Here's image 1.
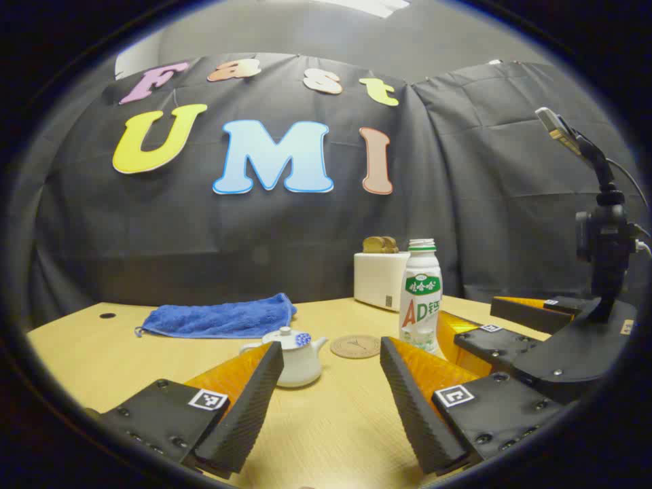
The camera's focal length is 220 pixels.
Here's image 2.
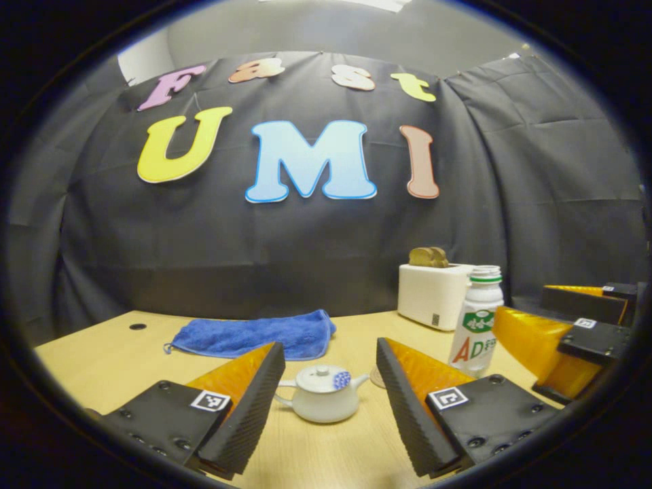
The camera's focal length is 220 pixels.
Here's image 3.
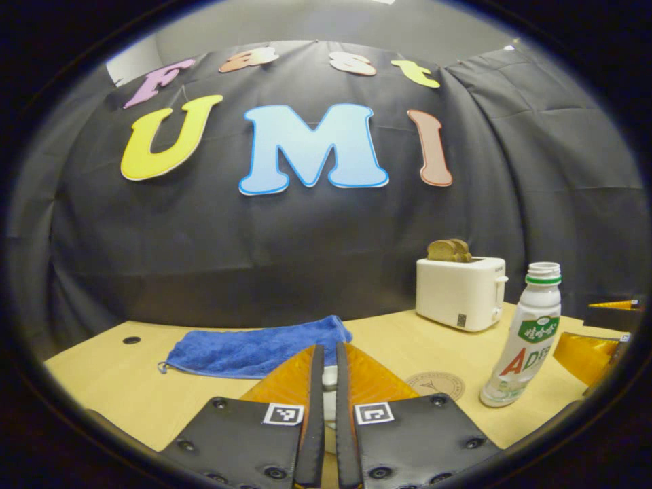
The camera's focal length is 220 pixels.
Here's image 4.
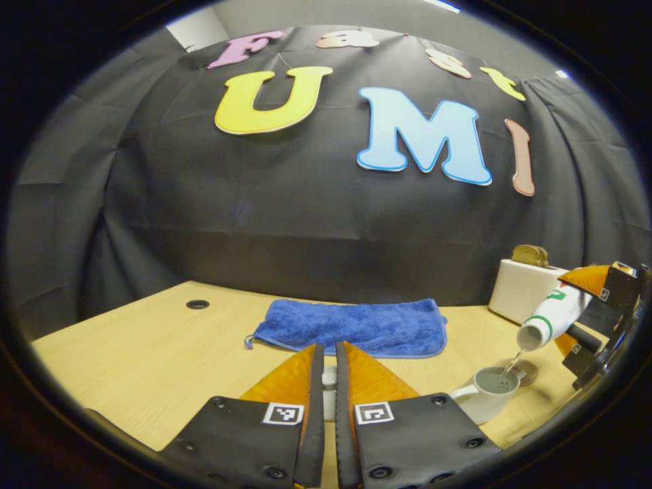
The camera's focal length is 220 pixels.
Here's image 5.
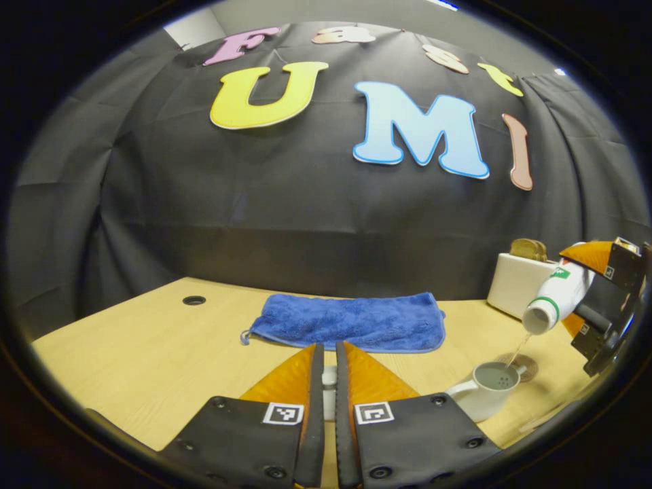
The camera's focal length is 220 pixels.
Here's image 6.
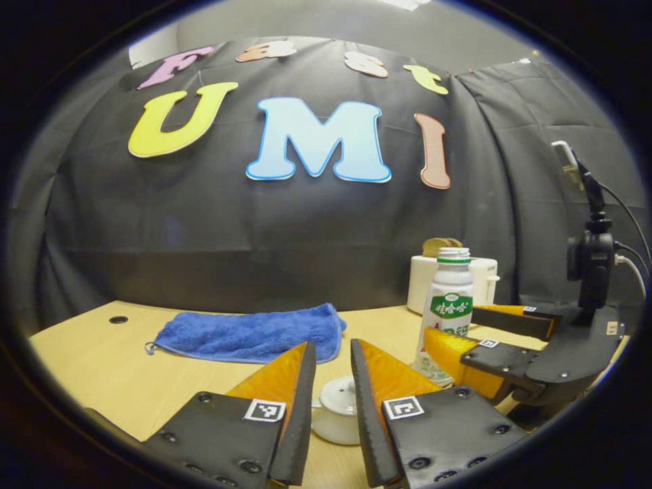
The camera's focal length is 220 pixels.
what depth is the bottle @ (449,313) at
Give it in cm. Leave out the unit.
18.4
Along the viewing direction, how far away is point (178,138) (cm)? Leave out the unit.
45.8
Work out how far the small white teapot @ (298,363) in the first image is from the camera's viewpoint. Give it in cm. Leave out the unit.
24.6
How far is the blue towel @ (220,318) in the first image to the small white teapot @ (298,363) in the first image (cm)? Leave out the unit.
30.6
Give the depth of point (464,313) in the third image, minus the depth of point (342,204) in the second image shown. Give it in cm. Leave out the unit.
-28.9
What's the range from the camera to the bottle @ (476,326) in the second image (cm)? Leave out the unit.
19.2
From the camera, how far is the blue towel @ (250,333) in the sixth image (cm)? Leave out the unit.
38.1
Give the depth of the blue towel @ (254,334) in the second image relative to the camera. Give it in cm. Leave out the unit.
45.6
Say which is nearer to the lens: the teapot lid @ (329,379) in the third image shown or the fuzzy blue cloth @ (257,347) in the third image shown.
teapot lid
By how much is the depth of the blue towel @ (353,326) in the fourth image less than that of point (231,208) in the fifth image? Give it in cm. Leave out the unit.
17.4
